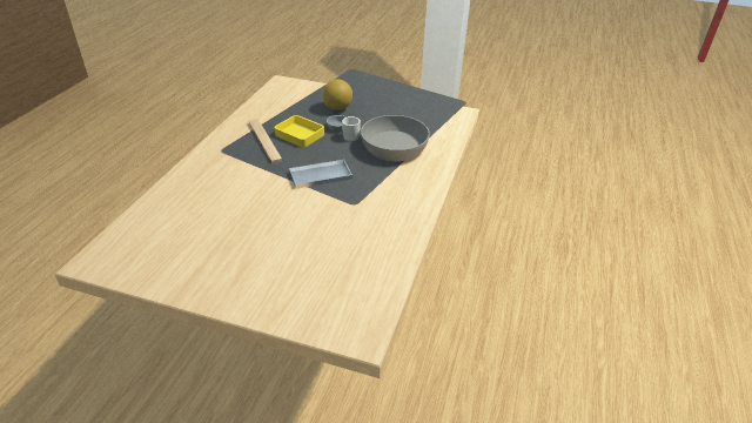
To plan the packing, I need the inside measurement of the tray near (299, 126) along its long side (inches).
3.3 inches
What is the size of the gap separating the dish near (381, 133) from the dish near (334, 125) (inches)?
2.0 inches
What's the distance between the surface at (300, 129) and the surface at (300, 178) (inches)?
7.5 inches
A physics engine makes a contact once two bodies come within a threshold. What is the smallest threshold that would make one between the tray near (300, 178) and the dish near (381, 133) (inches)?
2.3 inches
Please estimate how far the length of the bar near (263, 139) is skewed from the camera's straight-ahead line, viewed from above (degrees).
26 deg
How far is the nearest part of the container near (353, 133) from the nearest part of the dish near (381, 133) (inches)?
0.4 inches
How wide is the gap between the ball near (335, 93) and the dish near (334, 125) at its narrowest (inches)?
1.3 inches
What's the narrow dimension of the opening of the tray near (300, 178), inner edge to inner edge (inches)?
2.2 inches
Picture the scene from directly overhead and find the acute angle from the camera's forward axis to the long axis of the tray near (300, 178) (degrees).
70 deg
